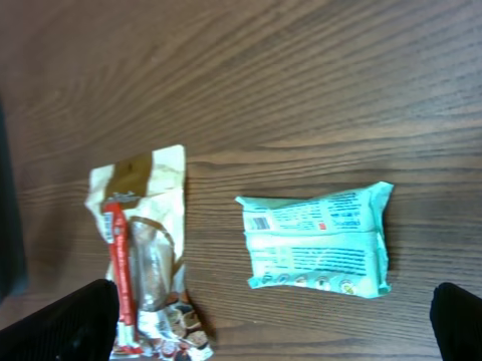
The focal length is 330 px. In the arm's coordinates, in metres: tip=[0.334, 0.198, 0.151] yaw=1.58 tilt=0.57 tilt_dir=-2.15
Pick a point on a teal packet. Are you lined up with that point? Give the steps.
Teal packet: at (316, 249)
Going straight down, the gripper lands at: (374, 209)
Error right in the image ~ -0.040 m
Error up in the image ~ -0.034 m
Image right, in the arm's axes = (cos(yaw), sin(yaw)) = (cos(1.58), sin(1.58)) = (-0.009, 1.000)
Image up, in the arm's axes = (-sin(yaw), cos(yaw)) = (-1.000, -0.009)
Move = error right * image right + error up * image up = -0.040 * (-0.009, 1.000) + (-0.034) * (-1.000, -0.009) = (0.034, -0.040) m
Goal = tip + move = (0.334, 0.198) + (0.034, -0.040) = (0.368, 0.158) m
Length of the move = sqrt(0.034**2 + (-0.040)**2) = 0.052 m
Lined up (within 0.02 m)? 0.052 >= 0.02, so no
